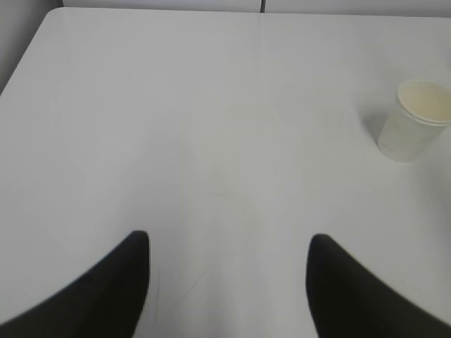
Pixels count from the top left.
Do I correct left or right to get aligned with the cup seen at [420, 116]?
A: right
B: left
A
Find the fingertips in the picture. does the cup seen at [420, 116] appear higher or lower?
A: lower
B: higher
B
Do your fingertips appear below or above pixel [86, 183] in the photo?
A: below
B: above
A
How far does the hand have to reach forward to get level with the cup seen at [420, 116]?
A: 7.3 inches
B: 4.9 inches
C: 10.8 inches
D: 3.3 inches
C
